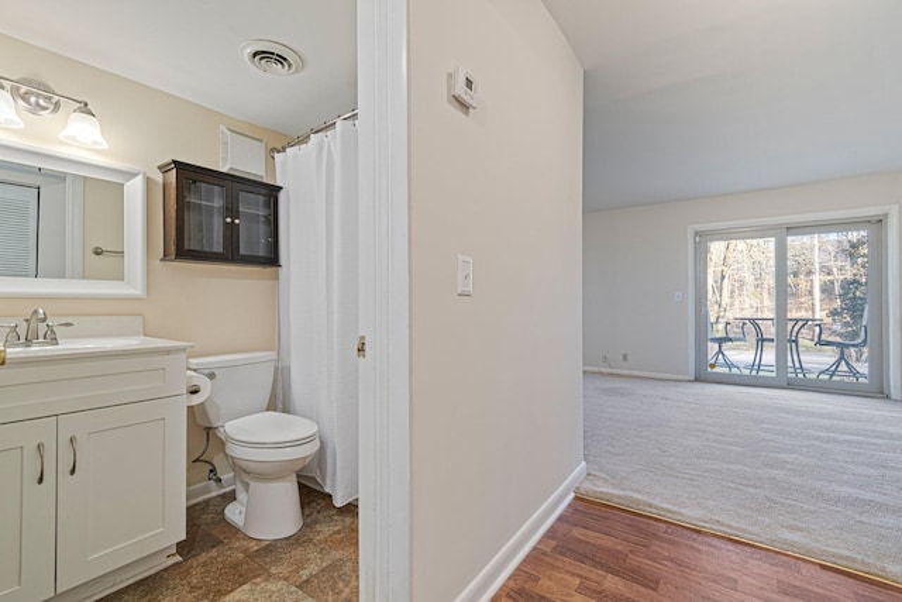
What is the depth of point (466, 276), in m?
1.26
